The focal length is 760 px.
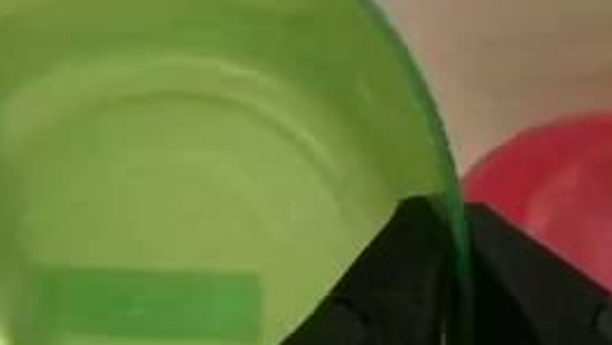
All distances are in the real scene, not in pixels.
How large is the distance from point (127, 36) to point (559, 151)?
0.14m

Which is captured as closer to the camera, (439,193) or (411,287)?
(411,287)

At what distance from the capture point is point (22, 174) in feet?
0.48

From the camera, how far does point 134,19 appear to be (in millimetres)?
135

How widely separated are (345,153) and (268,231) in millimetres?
22

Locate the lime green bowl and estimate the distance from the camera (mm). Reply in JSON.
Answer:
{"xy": [90, 146], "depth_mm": 146}

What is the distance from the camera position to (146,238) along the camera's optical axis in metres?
0.15

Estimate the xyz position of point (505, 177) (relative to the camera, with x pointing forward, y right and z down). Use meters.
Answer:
(0.226, 0.060, 0.001)

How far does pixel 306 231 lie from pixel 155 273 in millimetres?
30

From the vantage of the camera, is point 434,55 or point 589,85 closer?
point 589,85

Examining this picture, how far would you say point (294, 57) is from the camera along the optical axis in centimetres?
13.2

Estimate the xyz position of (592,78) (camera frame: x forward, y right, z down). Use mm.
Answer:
(224, 88, -29)

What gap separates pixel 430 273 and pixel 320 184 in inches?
2.33

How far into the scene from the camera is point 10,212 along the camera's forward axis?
0.15m

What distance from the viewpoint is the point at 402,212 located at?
4.03 inches

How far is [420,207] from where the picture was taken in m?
0.10

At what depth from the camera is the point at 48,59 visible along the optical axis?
139 mm

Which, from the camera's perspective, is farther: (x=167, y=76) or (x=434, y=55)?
(x=434, y=55)
